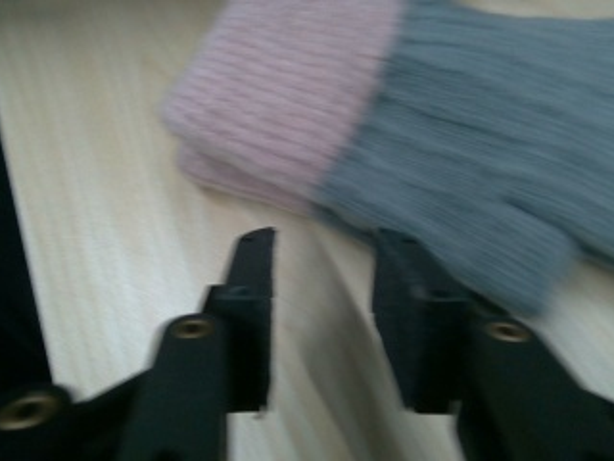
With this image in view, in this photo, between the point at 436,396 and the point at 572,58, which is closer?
the point at 436,396

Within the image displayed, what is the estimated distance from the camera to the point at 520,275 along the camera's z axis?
0.400ft

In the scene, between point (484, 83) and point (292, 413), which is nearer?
point (292, 413)

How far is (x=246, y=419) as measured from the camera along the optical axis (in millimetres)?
116

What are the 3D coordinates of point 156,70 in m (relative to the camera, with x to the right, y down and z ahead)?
(-0.066, -0.071, 0.179)

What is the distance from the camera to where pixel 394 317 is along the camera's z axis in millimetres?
84

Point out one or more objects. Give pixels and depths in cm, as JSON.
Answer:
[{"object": "knit glove", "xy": [453, 123], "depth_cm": 14.5}]

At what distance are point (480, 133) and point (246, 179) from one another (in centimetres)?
8.1

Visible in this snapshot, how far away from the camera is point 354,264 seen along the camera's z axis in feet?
0.434

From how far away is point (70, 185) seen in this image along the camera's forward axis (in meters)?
0.157

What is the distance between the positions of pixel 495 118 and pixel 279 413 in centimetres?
11.7

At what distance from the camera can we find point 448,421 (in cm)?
11.1

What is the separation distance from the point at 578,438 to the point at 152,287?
0.119 m

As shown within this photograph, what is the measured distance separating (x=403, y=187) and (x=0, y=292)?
0.218 m

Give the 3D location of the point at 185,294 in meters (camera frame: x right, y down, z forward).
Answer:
(-0.040, 0.021, 0.133)

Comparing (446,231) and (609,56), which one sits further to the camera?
(609,56)

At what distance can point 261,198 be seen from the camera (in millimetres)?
144

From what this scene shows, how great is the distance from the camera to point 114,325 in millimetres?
131
